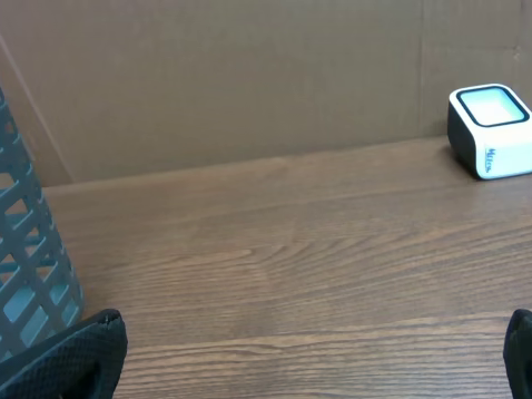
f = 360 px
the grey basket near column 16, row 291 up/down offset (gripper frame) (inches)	down: 3.2
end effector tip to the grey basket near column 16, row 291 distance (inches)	9.1
